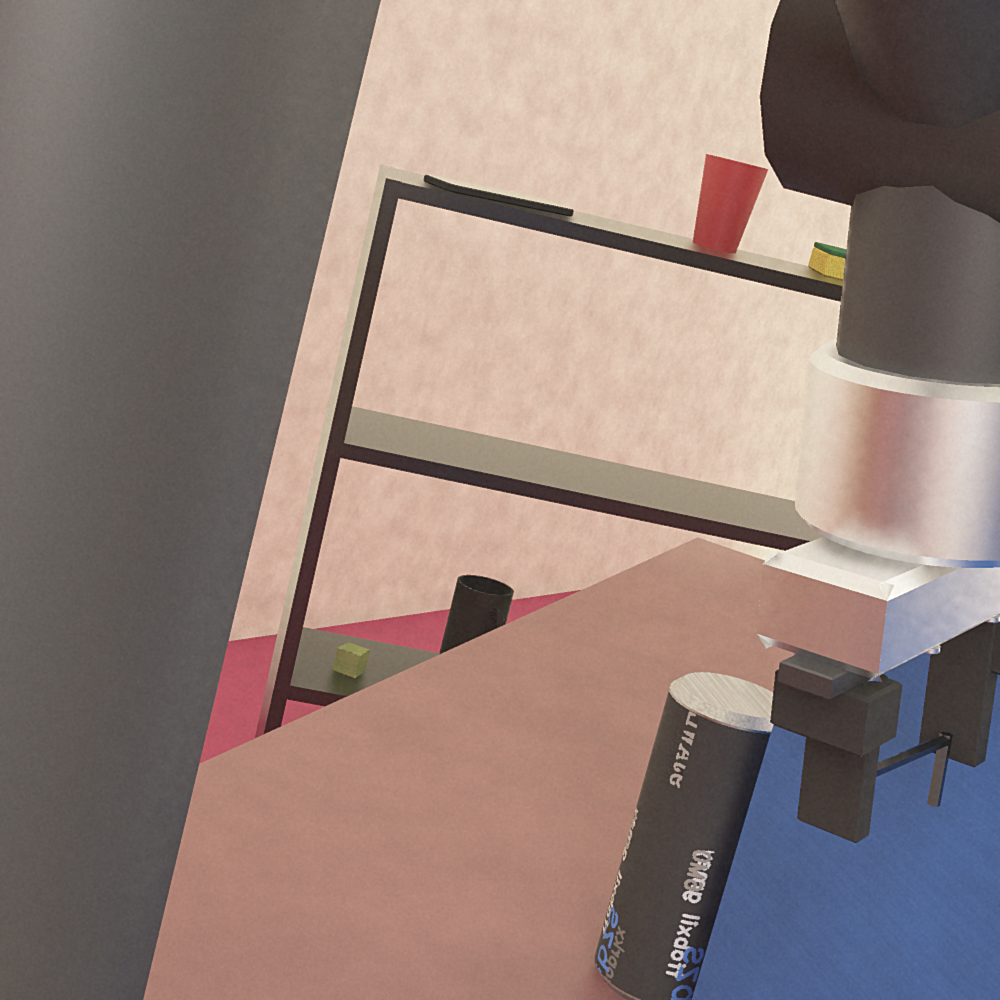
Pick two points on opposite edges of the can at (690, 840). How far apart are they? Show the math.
True span ≈ 4.4 cm
Edge pixels: (631, 824), (734, 853)
Span in the image = √((734 - 631)² + (853 - 824)²) = 107 px
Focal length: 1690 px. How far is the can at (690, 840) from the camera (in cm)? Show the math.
Distance from the camera = focal length · true span / span in the image = 1690 · 4.4 / 107 = 69.5 cm
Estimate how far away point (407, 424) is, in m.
1.94
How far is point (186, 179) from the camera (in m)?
0.14
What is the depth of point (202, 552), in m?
0.16
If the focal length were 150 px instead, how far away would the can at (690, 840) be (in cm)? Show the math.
Distance from the camera = focal length · true span / span in the image = 150 · 4.4 / 107 = 6.2 cm
